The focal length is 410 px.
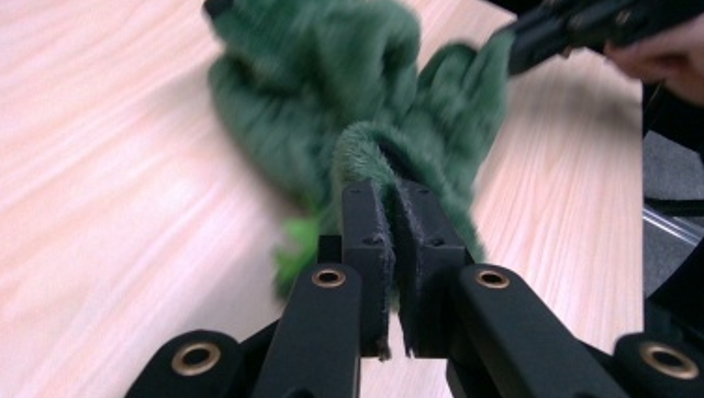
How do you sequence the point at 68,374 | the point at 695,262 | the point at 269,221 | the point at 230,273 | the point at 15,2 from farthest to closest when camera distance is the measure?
the point at 695,262 > the point at 15,2 > the point at 269,221 > the point at 230,273 > the point at 68,374

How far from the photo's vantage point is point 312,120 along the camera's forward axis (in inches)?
8.22

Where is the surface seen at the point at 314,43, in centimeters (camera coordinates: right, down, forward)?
(-1.8, -7.6, 19.7)

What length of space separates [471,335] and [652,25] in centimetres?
25.6

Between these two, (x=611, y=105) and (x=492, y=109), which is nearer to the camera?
(x=492, y=109)

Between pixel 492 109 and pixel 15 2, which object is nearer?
pixel 492 109

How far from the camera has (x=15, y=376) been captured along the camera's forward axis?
0.141m

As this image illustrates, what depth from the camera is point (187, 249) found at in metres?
0.182

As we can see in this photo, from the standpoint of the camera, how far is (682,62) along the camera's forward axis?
0.888 ft

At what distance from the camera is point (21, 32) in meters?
0.237

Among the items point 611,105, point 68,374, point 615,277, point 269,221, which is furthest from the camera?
point 611,105

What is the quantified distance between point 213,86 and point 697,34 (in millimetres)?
293

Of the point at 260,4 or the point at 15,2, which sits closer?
the point at 260,4

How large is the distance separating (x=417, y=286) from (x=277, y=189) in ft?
0.476

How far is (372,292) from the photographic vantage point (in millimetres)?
81

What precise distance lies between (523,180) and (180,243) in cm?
20.6

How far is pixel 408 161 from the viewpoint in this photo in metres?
0.135

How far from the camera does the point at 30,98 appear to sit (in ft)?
0.693

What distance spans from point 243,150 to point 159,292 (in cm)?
8.8

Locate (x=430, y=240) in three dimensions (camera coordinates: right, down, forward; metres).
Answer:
(0.015, 0.008, 0.080)

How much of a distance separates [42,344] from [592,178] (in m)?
0.316

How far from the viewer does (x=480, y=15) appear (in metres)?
0.384

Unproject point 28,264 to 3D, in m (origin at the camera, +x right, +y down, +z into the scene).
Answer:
(-0.131, 0.027, 0.163)
